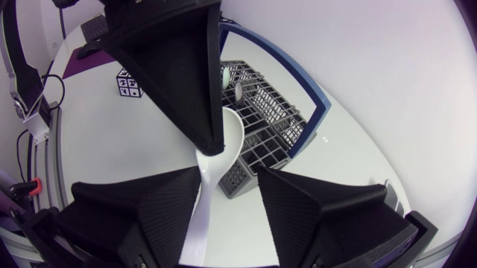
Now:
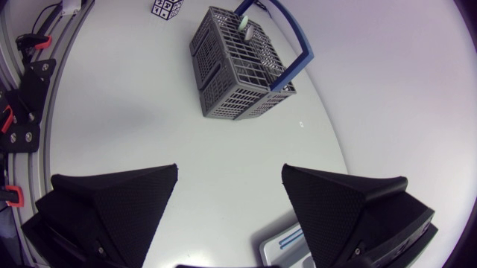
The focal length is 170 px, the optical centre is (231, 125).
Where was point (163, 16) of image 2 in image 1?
[134, 94]
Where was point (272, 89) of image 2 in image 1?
[293, 157]
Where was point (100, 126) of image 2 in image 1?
hidden
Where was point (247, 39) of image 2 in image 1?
[238, 98]
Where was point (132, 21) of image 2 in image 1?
[107, 117]
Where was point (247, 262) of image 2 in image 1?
out of view
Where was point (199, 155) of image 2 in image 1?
[241, 239]
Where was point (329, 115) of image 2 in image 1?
[346, 107]
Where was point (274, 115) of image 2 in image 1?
hidden
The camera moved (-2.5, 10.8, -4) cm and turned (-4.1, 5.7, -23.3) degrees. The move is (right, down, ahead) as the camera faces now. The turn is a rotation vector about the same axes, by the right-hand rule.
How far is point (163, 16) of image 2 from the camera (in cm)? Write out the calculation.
Same point in image 1: (134, 94)
Lens distortion: too large to triangulate
Estimated depth ~ 36.9 cm
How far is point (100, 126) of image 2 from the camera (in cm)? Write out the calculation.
Same point in image 1: hidden, so can't triangulate
Estimated depth ~ 20.6 cm
